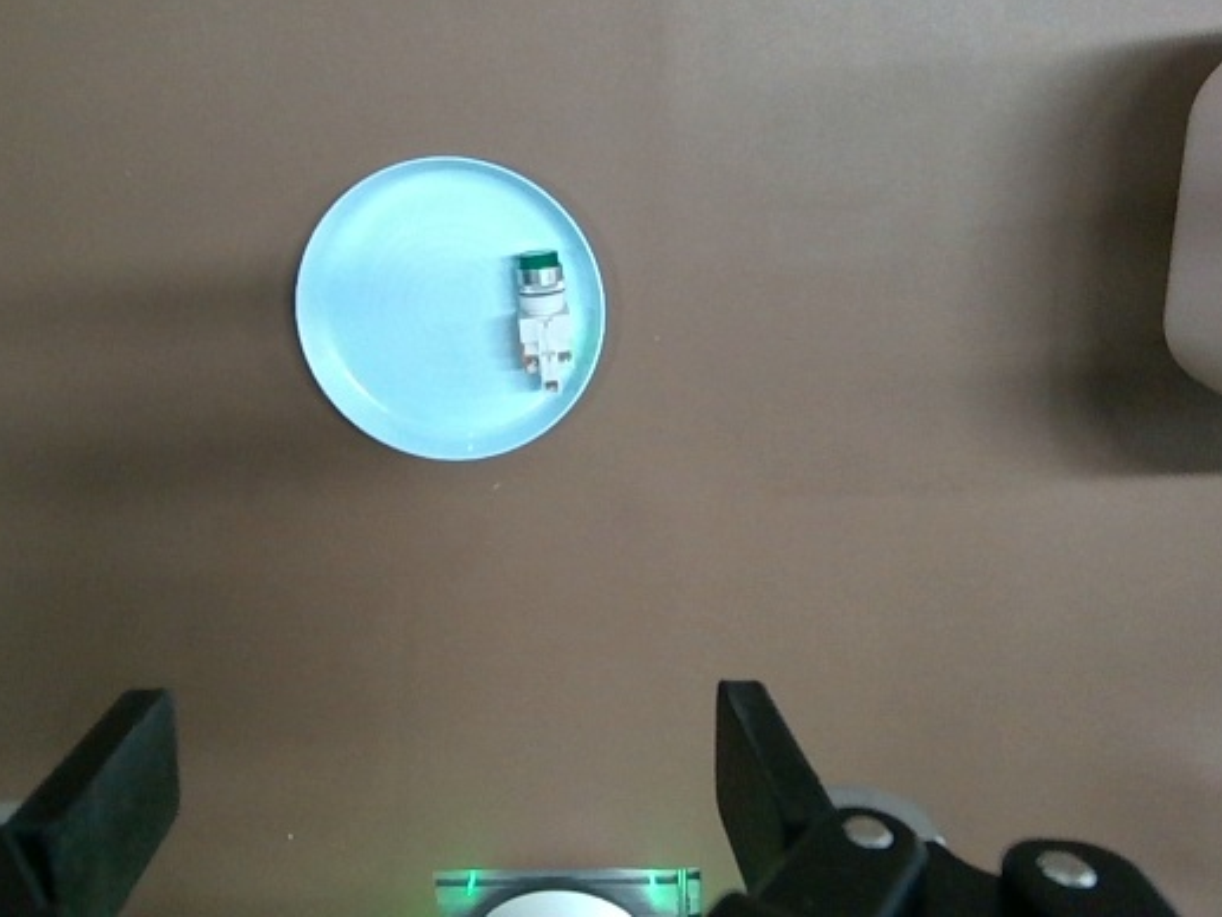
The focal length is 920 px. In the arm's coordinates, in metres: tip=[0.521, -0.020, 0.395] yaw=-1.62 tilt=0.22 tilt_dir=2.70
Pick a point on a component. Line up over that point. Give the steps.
Component: pixel (544, 327)
Spot straight below the gripper: (543, 280)
Offset right in the picture: about 0.000 m
Offset up in the picture: about -0.025 m
Picture right, in the arm's axes = (cos(yaw), sin(yaw)) = (cos(-1.62), sin(-1.62)) = (-0.049, -0.999)
Picture up, in the arm's axes = (-sin(yaw), cos(yaw)) = (0.999, -0.049)
Move = offset right * picture right + offset up * picture up = 0.000 * (-0.049, -0.999) + (-0.025) * (0.999, -0.049) = (-0.025, 0.001) m
New position = tip + move = (0.521, -0.020) + (-0.025, 0.001) = (0.496, -0.019) m
Distance to move = sqrt((-0.025)^2 + 0.001^2) = 0.025 m
Lined up already (within 0.02 m)? 0.025 >= 0.02, so no
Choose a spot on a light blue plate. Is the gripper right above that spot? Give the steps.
Light blue plate: pixel (410, 280)
Spot straight below the gripper: (543, 280)
Offset right in the picture: about -0.082 m
Offset up in the picture: about -0.004 m
Picture right, in the arm's axes = (cos(yaw), sin(yaw)) = (cos(-1.62), sin(-1.62)) = (-0.049, -0.999)
Picture up, in the arm's axes = (-sin(yaw), cos(yaw)) = (0.999, -0.049)
Move = offset right * picture right + offset up * picture up = -0.082 * (-0.049, -0.999) + (-0.004) * (0.999, -0.049) = (0.000, 0.082) m
New position = tip + move = (0.521, -0.020) + (0.000, 0.082) = (0.521, 0.062) m
Distance to move = sqrt(0.000^2 + 0.082^2) = 0.082 m
Lined up (within 0.02 m)? 0.082 >= 0.02, so no
